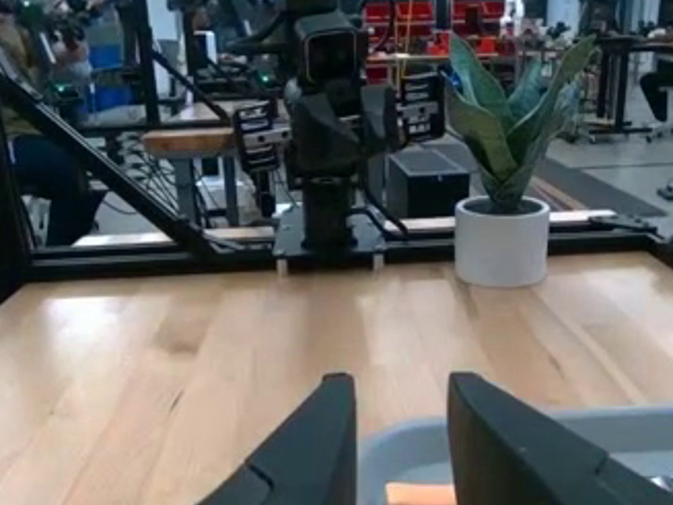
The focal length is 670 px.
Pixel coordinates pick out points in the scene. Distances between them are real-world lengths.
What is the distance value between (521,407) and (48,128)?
77.0cm

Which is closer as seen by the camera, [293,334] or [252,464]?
[252,464]

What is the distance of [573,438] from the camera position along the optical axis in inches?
3.11

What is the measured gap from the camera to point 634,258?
2.466 ft

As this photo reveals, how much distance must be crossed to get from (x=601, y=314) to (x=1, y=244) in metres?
0.650

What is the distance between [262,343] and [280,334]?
0.077ft

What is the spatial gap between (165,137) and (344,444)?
210.9cm

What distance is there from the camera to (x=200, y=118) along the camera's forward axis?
94.11 inches

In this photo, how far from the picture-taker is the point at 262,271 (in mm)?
776

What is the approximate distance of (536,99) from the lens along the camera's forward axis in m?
0.660

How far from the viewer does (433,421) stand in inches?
15.66

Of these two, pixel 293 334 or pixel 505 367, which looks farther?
pixel 293 334

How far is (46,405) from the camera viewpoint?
49.7cm

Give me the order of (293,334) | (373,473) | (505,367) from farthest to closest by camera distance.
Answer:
(293,334), (505,367), (373,473)

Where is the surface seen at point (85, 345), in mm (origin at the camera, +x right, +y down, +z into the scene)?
(-227, 84, 602)

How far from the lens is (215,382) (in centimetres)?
52.0

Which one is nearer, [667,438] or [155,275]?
[667,438]

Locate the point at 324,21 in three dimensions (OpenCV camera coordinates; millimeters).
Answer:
(-11, -204, 604)

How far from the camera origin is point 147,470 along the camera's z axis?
1.342ft

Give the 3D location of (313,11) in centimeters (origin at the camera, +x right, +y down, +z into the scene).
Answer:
(-2.1, -22.3, 63.2)

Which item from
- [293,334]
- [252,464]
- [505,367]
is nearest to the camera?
[252,464]

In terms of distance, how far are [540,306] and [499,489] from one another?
0.580 metres

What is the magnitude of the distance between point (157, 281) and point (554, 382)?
45.5 centimetres
